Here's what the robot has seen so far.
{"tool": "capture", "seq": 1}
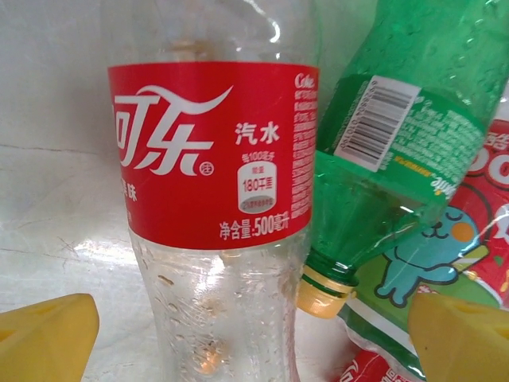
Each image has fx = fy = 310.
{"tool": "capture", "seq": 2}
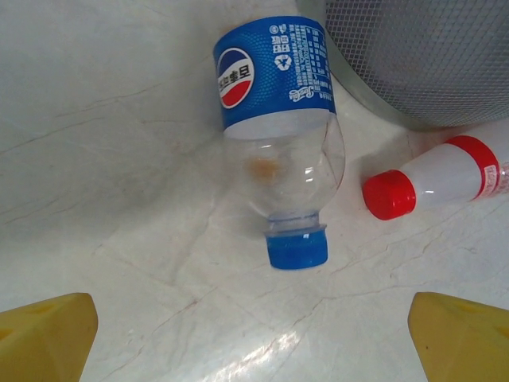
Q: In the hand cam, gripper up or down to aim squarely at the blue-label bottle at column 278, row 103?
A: Up
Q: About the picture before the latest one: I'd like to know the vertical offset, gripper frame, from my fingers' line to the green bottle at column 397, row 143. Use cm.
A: 4.1 centimeters up
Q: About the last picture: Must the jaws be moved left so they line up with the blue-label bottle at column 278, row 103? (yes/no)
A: No
